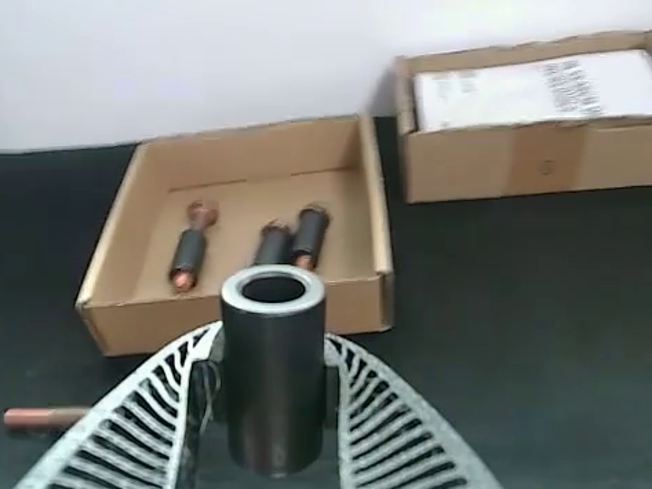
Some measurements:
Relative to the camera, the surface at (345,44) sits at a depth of 452 mm.
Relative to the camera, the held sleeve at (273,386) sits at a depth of 115 mm.
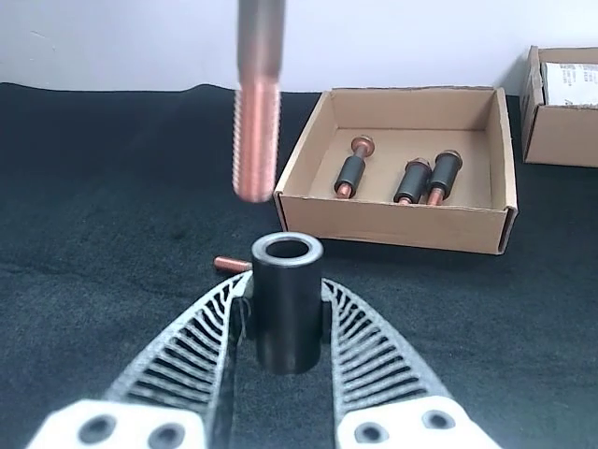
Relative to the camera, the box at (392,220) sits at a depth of 276 mm.
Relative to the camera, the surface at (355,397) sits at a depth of 86 mm.
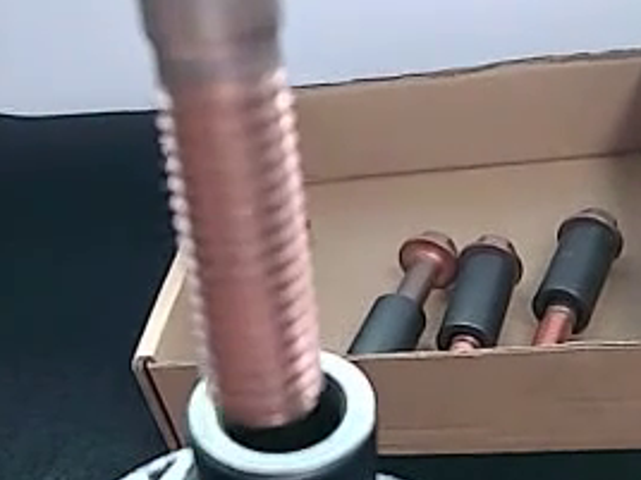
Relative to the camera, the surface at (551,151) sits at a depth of 408 mm.
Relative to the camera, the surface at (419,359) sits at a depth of 279 mm.
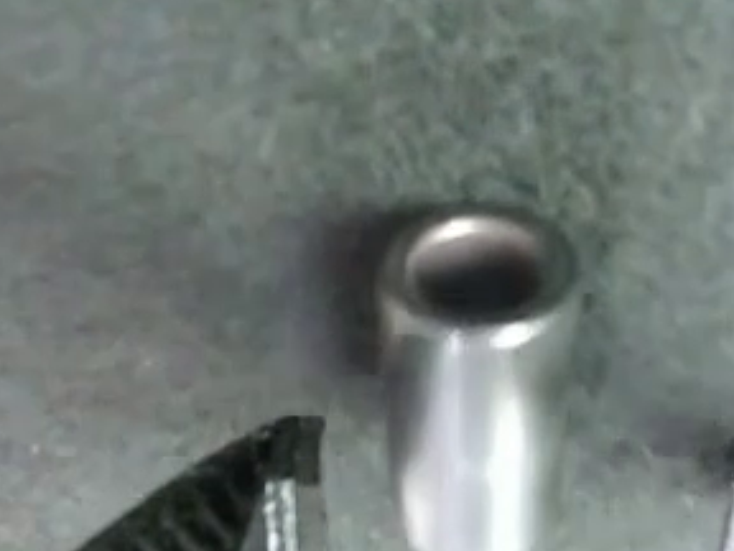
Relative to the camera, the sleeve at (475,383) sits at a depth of 114 mm.
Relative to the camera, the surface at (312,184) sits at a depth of 123 mm.
